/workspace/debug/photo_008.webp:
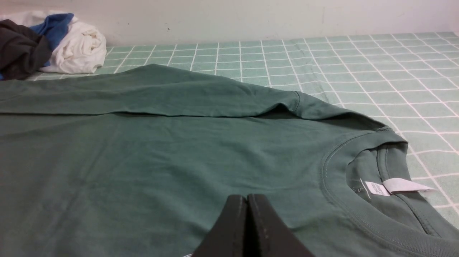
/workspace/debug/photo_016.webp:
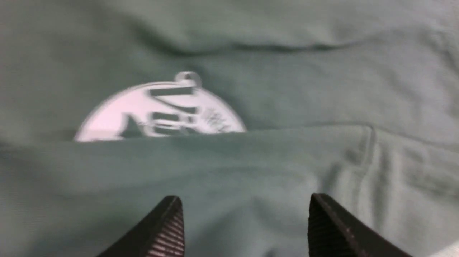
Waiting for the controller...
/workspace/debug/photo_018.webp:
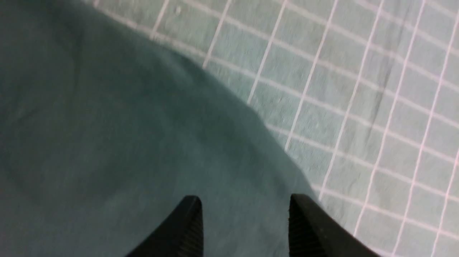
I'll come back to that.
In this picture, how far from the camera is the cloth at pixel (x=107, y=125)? Around 9.8 inches
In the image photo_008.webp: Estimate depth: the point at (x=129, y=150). Around 16.0 inches
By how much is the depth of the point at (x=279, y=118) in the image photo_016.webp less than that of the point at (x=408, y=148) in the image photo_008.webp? 9.2 inches
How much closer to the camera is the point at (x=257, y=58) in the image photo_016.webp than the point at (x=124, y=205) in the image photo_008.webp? 7.0 inches
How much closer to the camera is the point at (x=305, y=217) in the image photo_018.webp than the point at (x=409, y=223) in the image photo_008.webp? 7.7 inches
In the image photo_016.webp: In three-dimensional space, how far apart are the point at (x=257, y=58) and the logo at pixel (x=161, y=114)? Around 2.0 inches
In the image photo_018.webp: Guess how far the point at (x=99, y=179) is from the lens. Around 9.8 inches
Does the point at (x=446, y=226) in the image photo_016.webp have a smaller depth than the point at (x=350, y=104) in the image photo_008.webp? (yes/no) Yes
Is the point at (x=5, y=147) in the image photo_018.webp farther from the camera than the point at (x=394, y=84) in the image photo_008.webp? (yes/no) No
